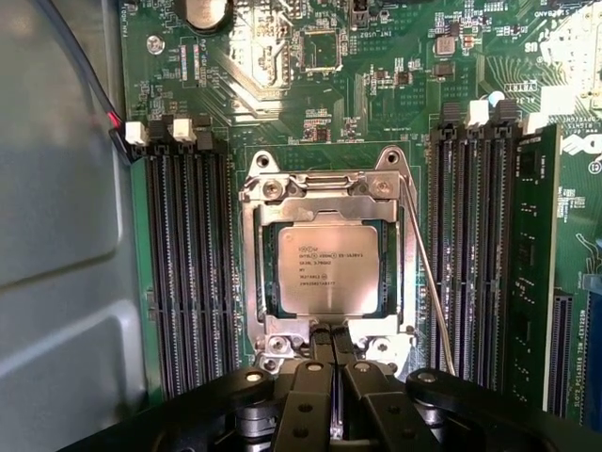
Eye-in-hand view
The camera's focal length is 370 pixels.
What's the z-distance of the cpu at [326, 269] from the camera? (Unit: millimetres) About 159 millimetres.
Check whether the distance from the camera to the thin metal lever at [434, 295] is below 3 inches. nope
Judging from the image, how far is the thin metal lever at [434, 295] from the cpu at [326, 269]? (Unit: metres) Roughly 0.048 metres in a straight line.
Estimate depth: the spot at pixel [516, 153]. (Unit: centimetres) About 14.7 centimetres.
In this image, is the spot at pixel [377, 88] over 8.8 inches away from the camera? nope
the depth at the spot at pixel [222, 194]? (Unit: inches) Roughly 6.5 inches.
